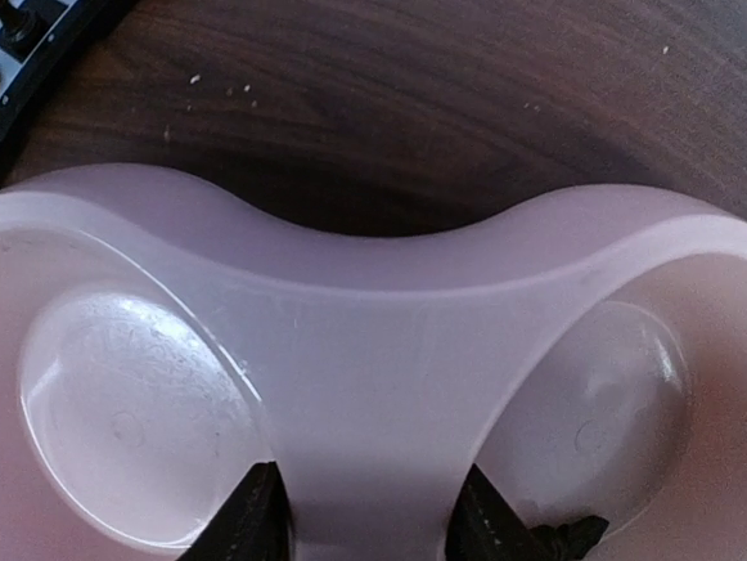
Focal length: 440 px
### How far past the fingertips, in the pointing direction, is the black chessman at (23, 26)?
Around 87 millimeters

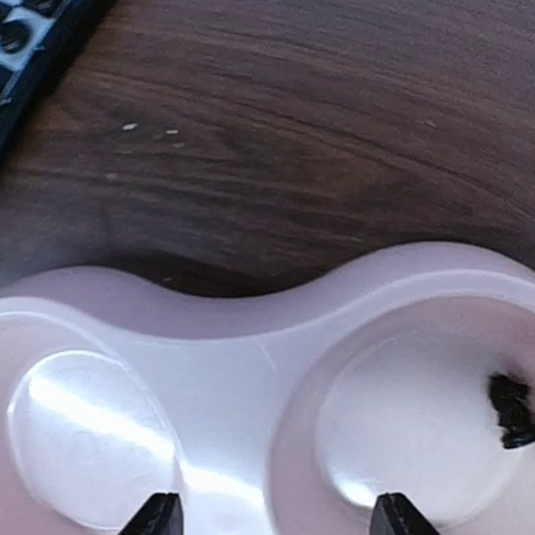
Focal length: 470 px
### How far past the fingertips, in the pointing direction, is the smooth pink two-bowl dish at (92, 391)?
Around 91 millimeters

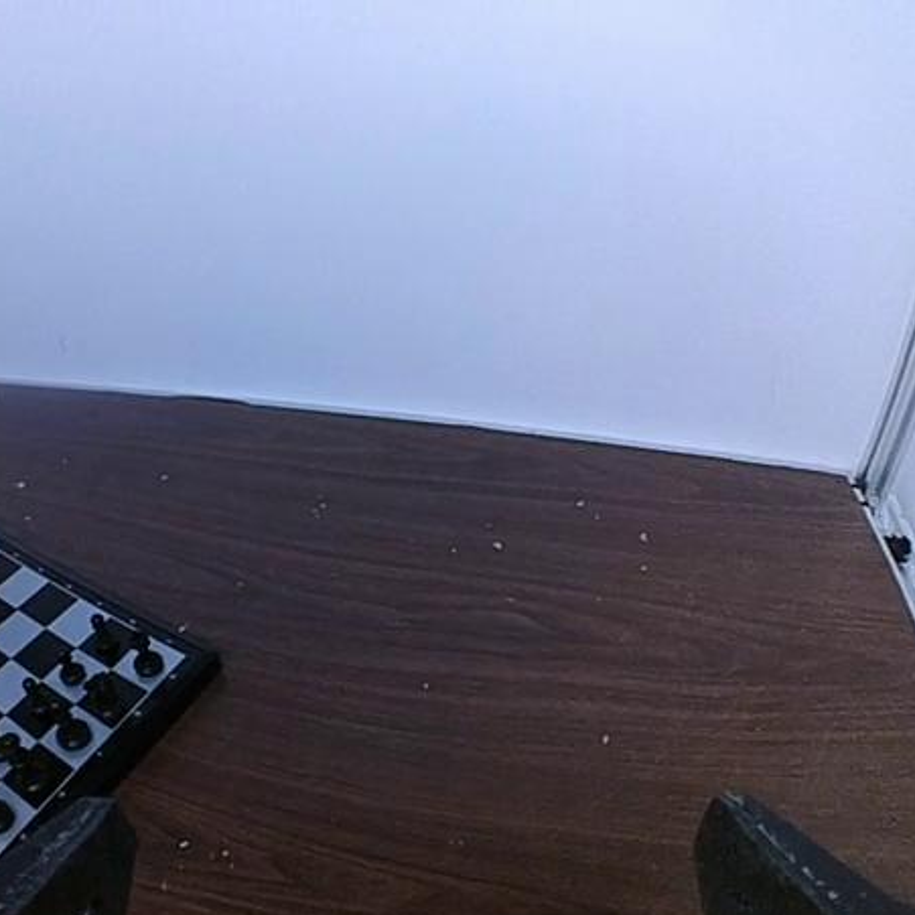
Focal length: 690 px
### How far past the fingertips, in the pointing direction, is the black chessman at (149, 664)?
Around 229 millimeters

